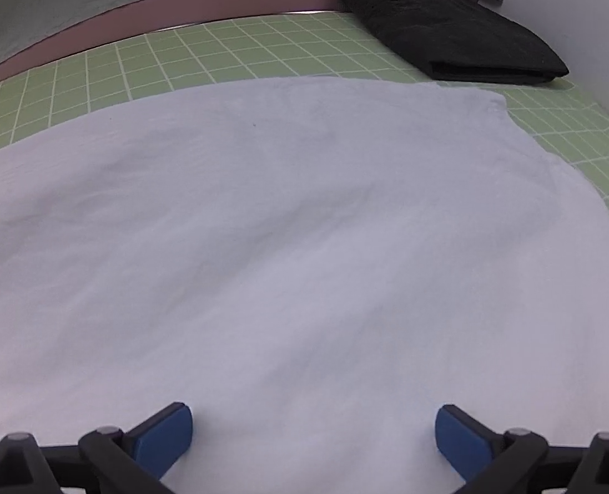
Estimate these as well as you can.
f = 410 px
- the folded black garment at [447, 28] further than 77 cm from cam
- no
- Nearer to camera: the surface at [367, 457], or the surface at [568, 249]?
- The surface at [367, 457], it seems.
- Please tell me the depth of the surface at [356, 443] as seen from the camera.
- Looks like 14.2 cm.
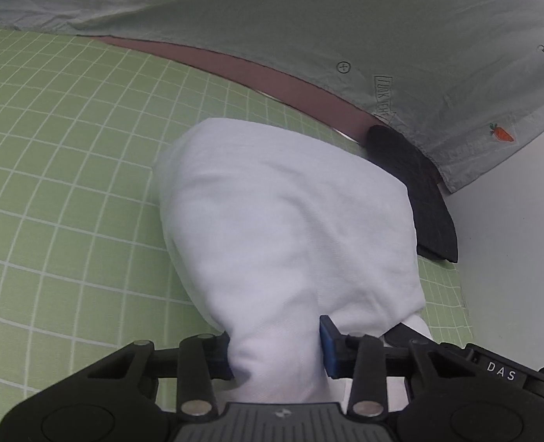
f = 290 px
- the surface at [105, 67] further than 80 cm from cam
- no
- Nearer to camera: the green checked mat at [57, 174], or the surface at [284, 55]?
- The green checked mat at [57, 174], it seems.
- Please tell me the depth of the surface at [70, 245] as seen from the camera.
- Looks like 20.2 cm.
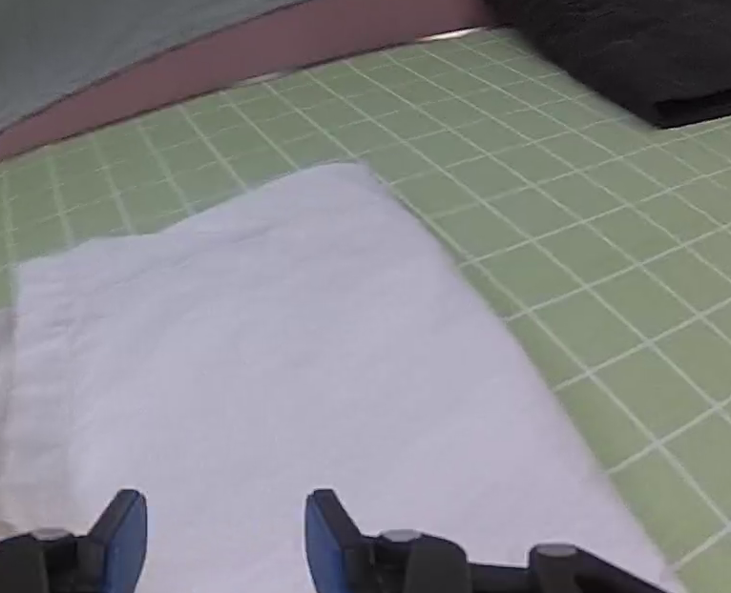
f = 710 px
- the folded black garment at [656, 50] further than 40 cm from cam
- yes
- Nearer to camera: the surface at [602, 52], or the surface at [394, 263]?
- The surface at [394, 263], it seems.
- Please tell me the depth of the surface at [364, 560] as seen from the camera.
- Looks like 9.5 cm.
